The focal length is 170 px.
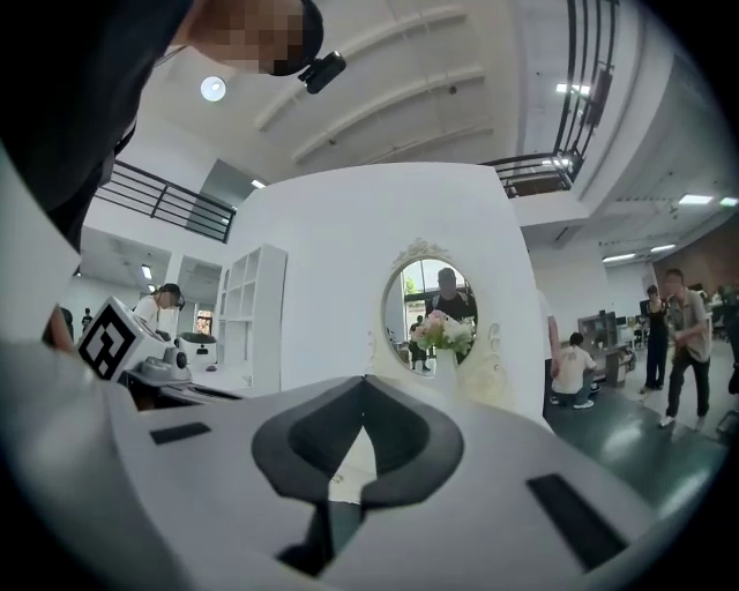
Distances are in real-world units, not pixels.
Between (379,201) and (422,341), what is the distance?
876 mm

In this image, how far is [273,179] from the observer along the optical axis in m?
4.082

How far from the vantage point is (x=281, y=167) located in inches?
159.13

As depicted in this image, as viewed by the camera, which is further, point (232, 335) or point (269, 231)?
point (269, 231)

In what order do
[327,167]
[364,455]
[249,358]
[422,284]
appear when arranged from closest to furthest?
[364,455], [422,284], [249,358], [327,167]

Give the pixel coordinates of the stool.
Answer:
(345,469)

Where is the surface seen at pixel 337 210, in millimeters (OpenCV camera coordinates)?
(-221, -623, 1221)

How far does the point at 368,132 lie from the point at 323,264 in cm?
465.6

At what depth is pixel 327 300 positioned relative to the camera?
1103 mm

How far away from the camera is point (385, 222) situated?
0.976 meters

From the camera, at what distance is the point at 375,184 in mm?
1086

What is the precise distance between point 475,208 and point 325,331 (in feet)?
3.605

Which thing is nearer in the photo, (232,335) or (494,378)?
(494,378)

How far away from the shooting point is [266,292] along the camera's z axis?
1256mm

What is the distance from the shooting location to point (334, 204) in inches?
49.72

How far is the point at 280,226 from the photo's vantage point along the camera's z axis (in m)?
1.673

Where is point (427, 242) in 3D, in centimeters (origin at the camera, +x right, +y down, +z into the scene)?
(29.8, -25.0, 81.3)

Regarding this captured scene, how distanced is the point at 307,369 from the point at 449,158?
5.554m
